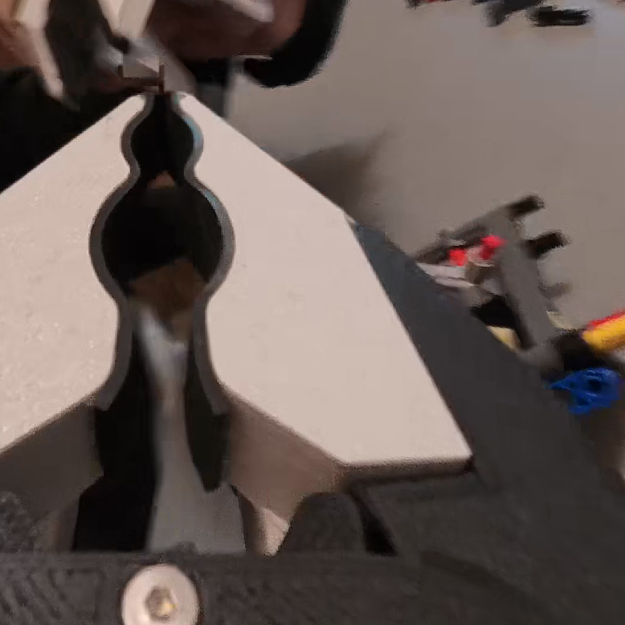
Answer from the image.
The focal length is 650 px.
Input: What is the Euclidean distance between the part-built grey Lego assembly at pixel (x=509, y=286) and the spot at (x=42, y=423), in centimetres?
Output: 16.0
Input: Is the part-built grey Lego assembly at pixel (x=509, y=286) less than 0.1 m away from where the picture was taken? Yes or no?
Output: no
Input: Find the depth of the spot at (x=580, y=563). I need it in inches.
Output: 2.8
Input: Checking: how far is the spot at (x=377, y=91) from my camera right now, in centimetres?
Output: 33.3
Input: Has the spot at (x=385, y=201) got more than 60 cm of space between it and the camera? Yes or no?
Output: no
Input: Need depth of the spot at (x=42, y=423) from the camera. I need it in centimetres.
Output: 6.7
